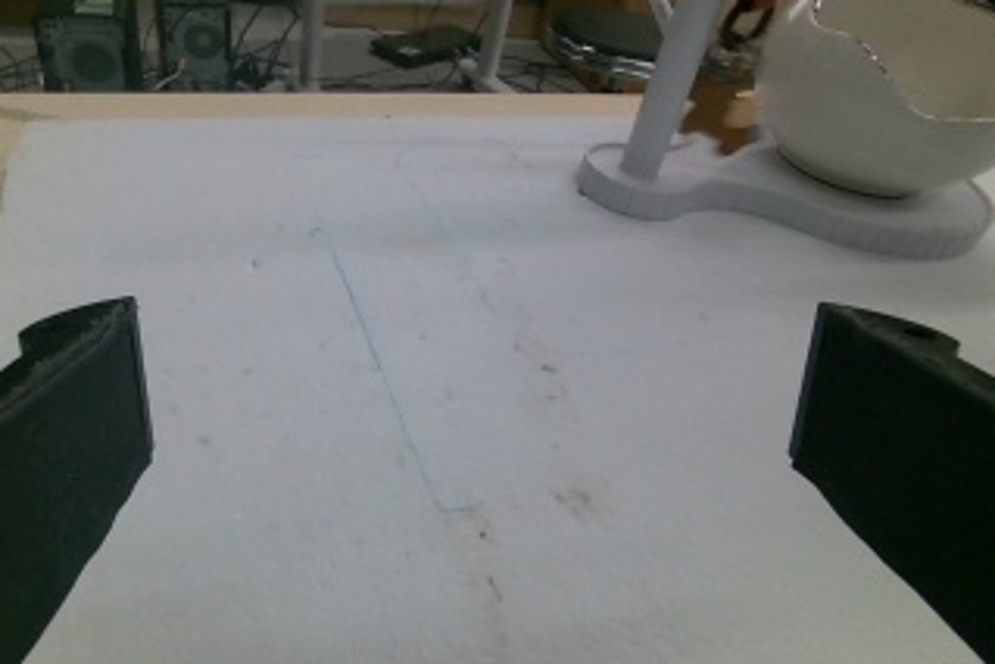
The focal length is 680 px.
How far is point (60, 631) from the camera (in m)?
0.155
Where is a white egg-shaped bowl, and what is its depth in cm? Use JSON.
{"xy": [849, 79], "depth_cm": 32.7}
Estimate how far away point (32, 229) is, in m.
0.272
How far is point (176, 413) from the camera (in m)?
0.208
